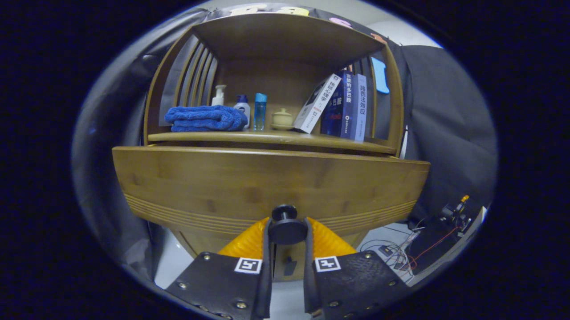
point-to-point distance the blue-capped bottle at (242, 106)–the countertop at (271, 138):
31.9 cm
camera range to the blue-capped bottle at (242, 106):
44.7 cm
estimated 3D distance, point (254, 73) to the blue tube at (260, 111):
23.6 cm
